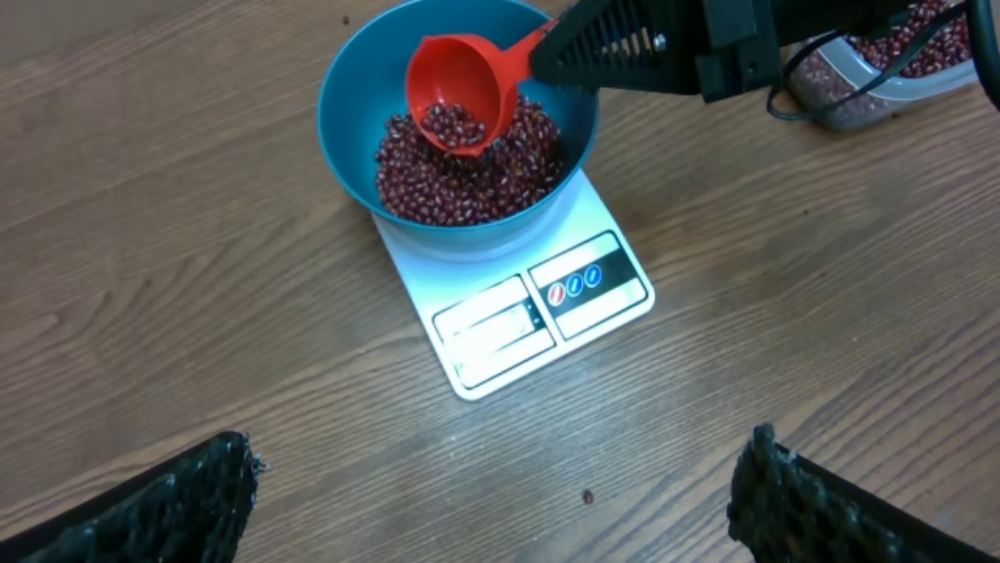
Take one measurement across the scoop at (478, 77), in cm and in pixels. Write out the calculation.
Physical size ≈ 6.3 cm
Opposite edges: (414, 51), (518, 94)
Size in pixels = √((518 − 414)² + (94 − 51)²) = 113 px
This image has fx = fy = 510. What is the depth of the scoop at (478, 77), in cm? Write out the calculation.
Depth = focal length × physical size / size in pixels = 510 × 6.3 / 113 = 28.4 cm
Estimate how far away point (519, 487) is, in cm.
32.8
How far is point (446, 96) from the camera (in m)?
0.30
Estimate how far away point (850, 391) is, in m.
0.34
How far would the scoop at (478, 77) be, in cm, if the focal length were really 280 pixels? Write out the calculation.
Depth = focal length × physical size / size in pixels = 280 × 6.3 / 113 = 15.6 cm
